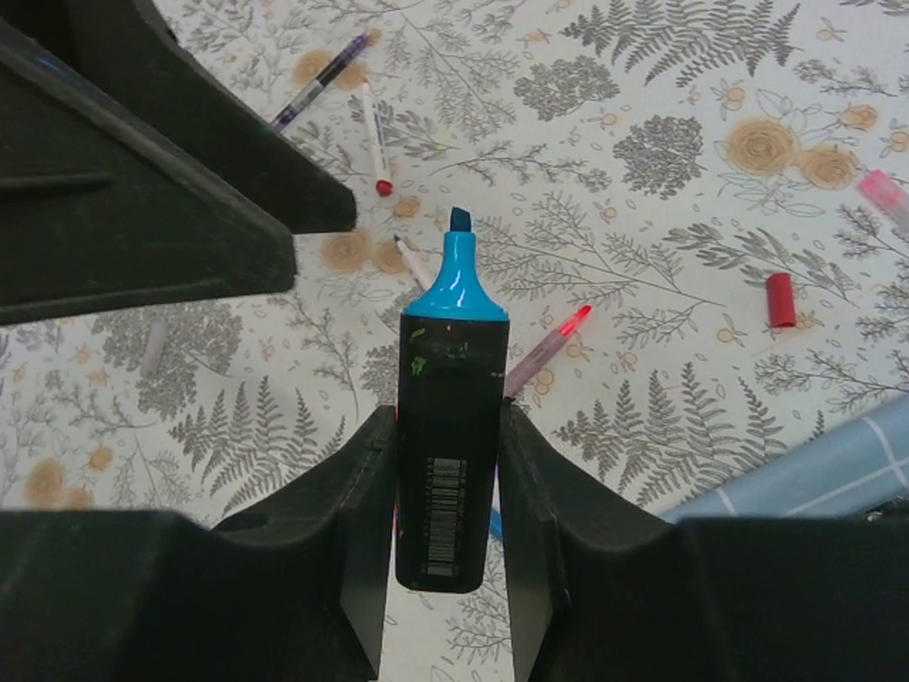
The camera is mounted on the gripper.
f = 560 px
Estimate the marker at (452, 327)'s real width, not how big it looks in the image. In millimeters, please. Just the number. 25
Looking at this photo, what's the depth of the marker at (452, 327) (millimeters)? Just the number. 134
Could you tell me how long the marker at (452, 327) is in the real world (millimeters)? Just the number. 100
